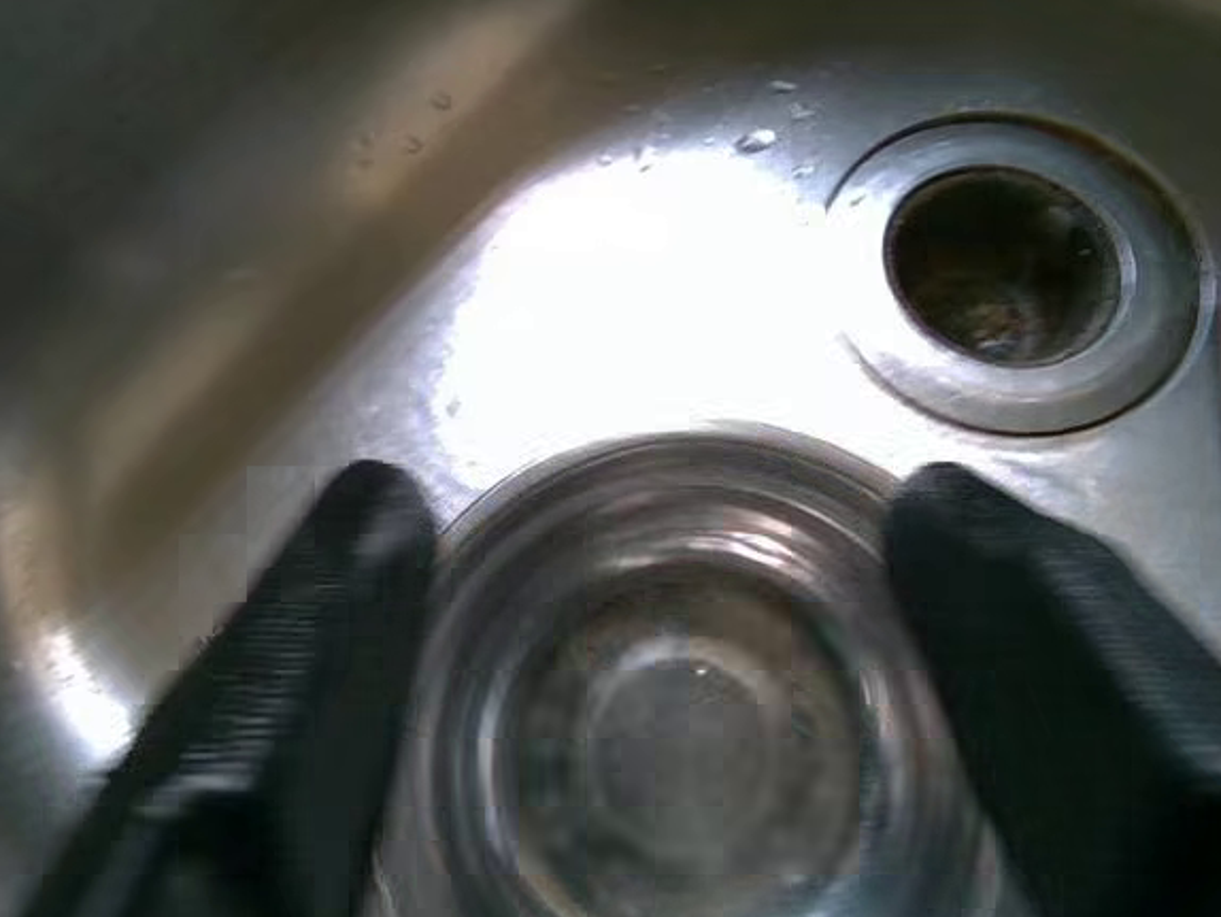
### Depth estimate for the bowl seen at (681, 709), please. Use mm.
174 millimeters

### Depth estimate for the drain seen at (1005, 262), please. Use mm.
240 millimeters

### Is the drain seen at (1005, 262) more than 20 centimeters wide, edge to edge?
no

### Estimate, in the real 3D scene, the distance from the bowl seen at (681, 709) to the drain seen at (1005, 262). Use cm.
15.5 centimeters

